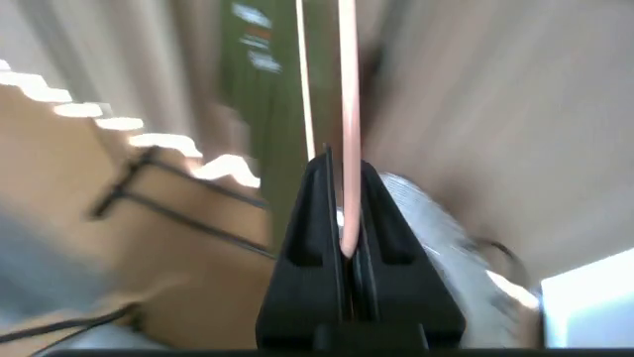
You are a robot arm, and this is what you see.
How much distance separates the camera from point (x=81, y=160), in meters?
Approx. 1.134 m
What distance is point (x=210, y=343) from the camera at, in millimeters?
Approx. 917 mm
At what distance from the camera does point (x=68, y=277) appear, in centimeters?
Approx. 95.2 cm
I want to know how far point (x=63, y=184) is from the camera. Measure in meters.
Approx. 1.083 m
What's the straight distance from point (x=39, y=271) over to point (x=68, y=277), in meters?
Approx. 0.088 m
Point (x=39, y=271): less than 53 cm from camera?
No
